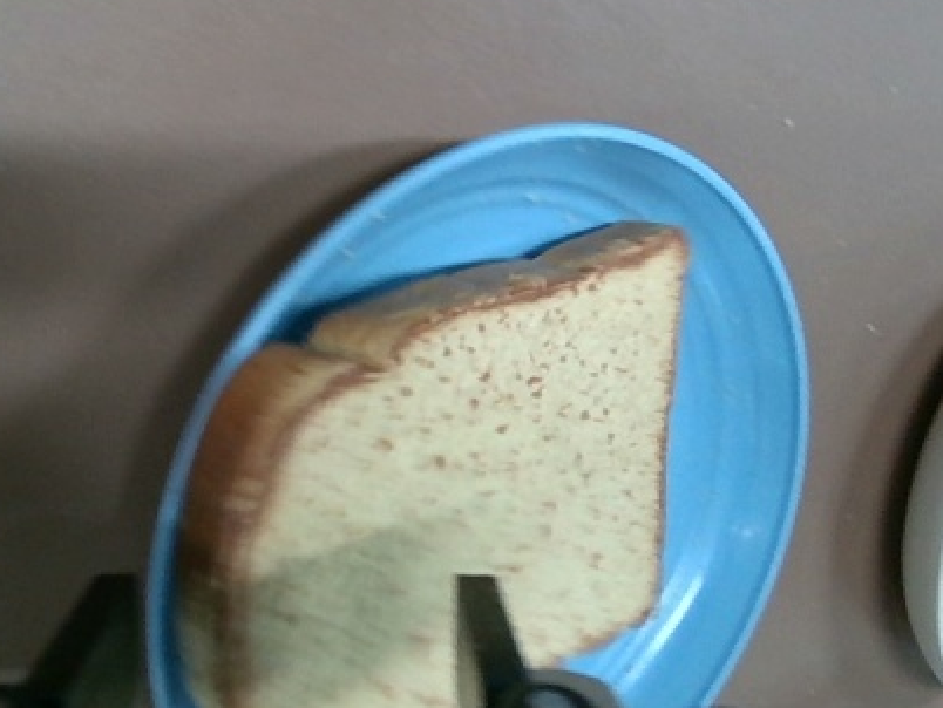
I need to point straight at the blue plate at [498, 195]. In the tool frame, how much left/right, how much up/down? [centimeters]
To line the gripper up with the blue plate at [498, 195] in its own frame, it should move 4.5 cm right and 7.6 cm up.
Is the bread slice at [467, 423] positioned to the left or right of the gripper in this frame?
Going by the photo, right.
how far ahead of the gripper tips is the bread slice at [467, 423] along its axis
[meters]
0.033 m more.
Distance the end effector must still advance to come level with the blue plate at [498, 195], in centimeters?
Close to 5.7 cm.
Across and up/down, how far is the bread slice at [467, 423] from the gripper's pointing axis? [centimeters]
Move the gripper 3.5 cm right and 2.8 cm up.
